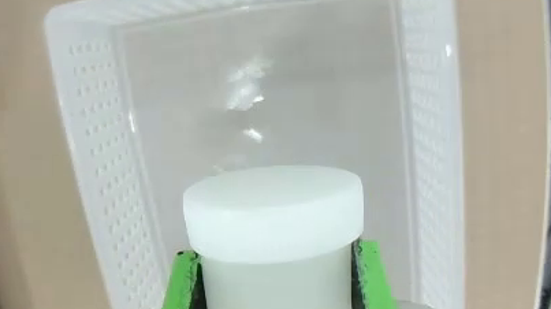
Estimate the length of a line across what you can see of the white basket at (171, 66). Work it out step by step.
Actual span ≈ 21.2 cm
Edge pixels: (71, 152), (460, 141)
Span in the image = sqrt((460 - 71)^2 + (152 - 141)^2) = 389 px
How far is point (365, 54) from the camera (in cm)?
31.3
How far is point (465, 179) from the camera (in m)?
0.333
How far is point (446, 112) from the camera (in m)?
0.253
